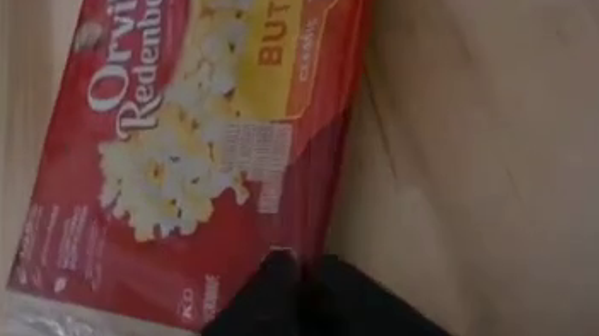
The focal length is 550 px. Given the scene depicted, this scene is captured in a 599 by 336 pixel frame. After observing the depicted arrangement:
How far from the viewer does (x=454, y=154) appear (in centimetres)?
10.5

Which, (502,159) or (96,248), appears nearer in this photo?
(502,159)

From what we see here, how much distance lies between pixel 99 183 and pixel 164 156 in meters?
0.021

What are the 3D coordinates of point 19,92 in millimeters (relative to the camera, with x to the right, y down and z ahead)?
(-97, -26, 185)

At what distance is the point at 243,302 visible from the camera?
0.263 ft

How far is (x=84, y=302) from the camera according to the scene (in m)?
0.130

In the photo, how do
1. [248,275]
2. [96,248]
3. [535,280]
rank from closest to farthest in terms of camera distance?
[535,280]
[248,275]
[96,248]

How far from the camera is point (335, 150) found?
0.112 metres

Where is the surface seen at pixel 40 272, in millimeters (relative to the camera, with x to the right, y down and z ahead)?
(-68, 27, 140)

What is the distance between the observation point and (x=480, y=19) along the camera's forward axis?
0.363 ft

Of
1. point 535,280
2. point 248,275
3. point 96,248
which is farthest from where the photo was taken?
point 96,248

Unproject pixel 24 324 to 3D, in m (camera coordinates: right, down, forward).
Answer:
(-0.072, 0.041, 0.139)

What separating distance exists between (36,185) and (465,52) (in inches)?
4.58

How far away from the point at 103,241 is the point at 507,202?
9.2 centimetres

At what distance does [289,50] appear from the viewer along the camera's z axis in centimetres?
12.3

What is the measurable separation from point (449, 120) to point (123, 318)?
83 mm

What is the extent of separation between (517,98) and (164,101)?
0.080m

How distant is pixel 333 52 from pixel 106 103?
0.066 metres

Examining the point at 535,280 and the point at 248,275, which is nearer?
the point at 535,280

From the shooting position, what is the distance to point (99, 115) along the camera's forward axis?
146mm

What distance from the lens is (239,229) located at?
0.380 feet

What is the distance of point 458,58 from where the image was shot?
4.34 inches

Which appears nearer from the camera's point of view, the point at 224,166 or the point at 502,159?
the point at 502,159
